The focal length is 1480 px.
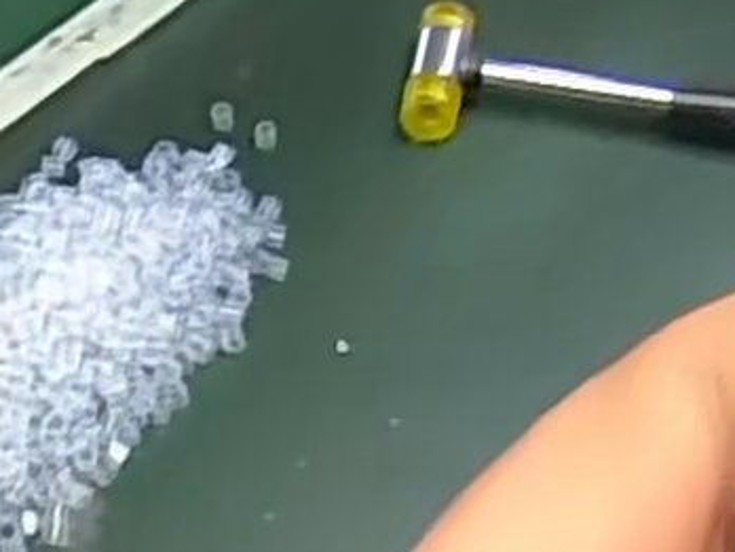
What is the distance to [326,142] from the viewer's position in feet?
2.09

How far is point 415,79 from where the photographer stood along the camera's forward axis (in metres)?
0.62

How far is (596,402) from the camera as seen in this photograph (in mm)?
408

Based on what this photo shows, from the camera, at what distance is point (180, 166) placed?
603 mm

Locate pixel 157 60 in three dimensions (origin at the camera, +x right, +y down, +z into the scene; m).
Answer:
(-0.091, -0.094, 0.648)

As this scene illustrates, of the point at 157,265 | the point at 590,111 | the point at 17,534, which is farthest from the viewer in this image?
the point at 590,111

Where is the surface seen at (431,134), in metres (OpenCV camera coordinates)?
(0.027, -0.059, 0.626)

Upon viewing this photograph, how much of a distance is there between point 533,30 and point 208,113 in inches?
6.10

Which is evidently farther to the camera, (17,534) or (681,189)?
(681,189)

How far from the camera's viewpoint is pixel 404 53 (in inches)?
26.04

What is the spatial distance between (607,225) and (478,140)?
2.54 inches

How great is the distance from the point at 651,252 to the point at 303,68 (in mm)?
171

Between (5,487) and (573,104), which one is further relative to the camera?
(573,104)

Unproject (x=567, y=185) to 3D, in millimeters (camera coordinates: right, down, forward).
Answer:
(83, -38, 621)

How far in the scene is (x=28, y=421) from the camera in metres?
0.53

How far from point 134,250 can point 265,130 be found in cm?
8.6

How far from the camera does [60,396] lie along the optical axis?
535 mm

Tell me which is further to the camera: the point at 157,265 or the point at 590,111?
the point at 590,111

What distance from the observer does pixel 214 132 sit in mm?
633

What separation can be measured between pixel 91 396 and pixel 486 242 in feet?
0.60

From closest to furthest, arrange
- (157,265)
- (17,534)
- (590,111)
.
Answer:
(17,534) < (157,265) < (590,111)

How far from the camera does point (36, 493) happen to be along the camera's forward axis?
0.52m

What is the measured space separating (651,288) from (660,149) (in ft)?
0.19
